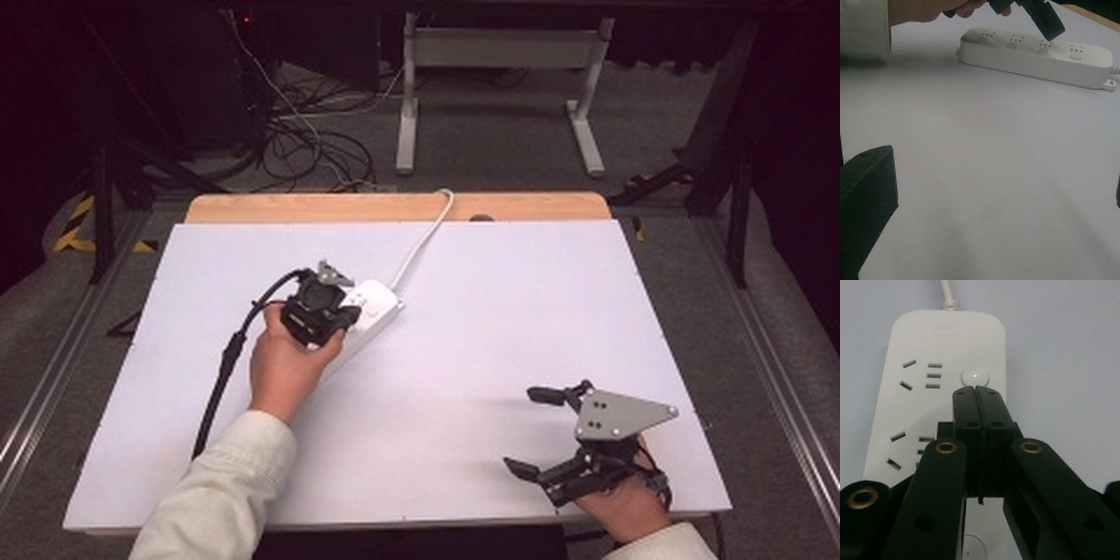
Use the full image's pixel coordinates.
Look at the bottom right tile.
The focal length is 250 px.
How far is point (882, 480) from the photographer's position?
0.389 ft

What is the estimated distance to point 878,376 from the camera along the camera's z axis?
172mm

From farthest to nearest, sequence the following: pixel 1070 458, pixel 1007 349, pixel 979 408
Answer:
pixel 1007 349 → pixel 1070 458 → pixel 979 408

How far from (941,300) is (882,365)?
0.074m

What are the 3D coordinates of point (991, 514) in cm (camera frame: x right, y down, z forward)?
(0.5, 4.2, 11.3)

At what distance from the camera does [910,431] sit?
0.128m

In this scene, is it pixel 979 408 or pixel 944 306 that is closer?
pixel 979 408

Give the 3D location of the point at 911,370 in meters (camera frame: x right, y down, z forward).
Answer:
(-0.039, -0.028, 0.141)

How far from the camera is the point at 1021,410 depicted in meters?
0.171

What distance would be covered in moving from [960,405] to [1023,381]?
0.309 feet

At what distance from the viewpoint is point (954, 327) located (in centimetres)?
15.3

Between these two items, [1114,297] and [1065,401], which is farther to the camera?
[1114,297]

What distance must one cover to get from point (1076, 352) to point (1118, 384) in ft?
0.118

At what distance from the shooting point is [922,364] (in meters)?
0.143

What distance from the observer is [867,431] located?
6.16 inches

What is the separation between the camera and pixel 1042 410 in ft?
0.564

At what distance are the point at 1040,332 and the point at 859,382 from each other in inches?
5.41
